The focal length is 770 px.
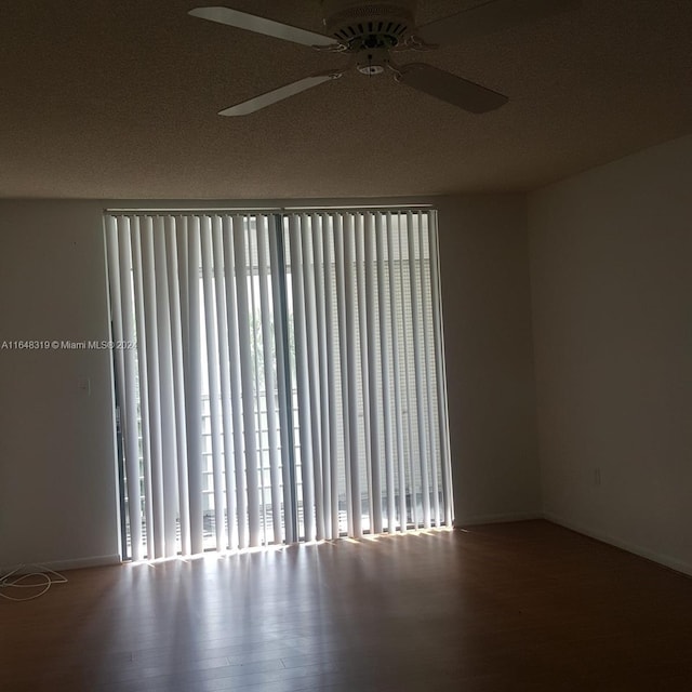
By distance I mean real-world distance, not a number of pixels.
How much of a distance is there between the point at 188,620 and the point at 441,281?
293cm

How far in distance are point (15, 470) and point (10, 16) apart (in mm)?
3453

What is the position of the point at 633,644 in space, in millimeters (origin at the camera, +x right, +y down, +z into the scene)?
(1270, 1322, 3387)

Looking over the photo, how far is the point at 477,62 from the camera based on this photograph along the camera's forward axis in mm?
2869

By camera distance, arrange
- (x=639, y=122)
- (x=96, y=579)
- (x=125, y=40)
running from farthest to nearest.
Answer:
(x=96, y=579) > (x=639, y=122) > (x=125, y=40)

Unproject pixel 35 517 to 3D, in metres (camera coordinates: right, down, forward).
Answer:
(-2.03, 1.12, 5.01)

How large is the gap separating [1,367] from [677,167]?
4.29 meters

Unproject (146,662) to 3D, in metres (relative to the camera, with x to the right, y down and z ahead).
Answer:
(-0.90, 1.43, 3.46)

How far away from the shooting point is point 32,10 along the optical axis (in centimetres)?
225

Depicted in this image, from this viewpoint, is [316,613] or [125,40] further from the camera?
[316,613]

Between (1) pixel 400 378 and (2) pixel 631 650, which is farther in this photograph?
(1) pixel 400 378

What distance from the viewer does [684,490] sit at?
169 inches

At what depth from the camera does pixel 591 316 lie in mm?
5074

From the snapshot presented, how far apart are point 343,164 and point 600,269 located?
5.99ft

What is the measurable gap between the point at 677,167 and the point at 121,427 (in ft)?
12.4

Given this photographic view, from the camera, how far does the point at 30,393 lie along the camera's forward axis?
504 centimetres

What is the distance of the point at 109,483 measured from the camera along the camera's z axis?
5133 millimetres

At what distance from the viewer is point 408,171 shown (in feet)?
15.5

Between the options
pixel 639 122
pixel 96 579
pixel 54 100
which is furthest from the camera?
pixel 96 579

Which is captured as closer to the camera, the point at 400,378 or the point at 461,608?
the point at 461,608

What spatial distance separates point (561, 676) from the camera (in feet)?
10.2

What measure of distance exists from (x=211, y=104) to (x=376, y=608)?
8.58 ft

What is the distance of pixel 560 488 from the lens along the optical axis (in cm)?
557
